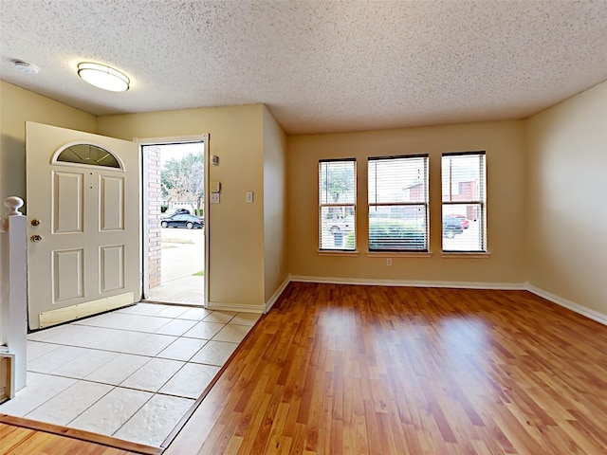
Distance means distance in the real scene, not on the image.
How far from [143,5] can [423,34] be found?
1940 mm

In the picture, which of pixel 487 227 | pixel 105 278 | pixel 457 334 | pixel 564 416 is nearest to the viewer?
pixel 564 416

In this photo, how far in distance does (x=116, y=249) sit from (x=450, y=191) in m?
4.81

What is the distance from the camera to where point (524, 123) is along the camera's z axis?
3.61 metres

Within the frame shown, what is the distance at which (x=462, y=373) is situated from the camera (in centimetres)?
181

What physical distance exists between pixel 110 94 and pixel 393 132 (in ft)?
12.5

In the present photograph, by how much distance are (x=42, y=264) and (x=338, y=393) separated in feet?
10.4

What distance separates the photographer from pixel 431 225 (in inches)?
153

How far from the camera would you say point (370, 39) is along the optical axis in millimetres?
1872

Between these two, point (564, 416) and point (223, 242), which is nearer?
point (564, 416)

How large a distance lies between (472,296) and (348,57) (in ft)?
11.3

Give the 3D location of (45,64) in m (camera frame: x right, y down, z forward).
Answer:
(-2.30, -1.45, 2.17)

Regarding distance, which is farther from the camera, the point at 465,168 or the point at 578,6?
the point at 465,168

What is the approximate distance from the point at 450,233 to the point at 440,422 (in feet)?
10.2

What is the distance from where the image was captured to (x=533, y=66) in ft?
7.43

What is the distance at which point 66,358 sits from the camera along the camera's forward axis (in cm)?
198

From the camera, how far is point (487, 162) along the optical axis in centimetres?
370

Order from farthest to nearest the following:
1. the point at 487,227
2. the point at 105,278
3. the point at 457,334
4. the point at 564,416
the point at 487,227, the point at 105,278, the point at 457,334, the point at 564,416

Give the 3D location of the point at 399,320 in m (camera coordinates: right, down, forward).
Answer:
(1.07, 1.04, 2.71)

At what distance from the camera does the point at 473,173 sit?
149 inches

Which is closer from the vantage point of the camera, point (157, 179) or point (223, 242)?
point (223, 242)

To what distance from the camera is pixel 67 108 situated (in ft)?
9.82

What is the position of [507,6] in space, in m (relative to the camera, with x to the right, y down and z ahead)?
(1.33, -1.44, 1.58)
